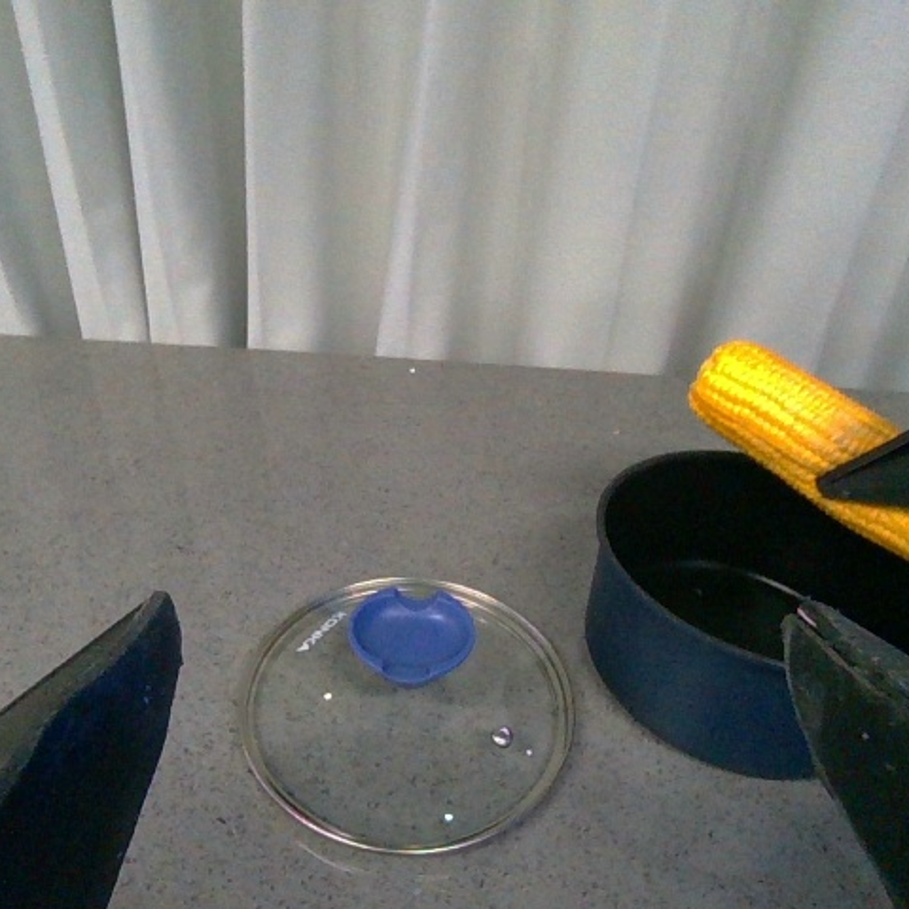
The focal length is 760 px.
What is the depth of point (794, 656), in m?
0.098
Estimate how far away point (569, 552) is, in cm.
50.0
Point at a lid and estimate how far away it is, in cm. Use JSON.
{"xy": [409, 731], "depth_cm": 37.4}
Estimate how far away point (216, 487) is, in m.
0.559
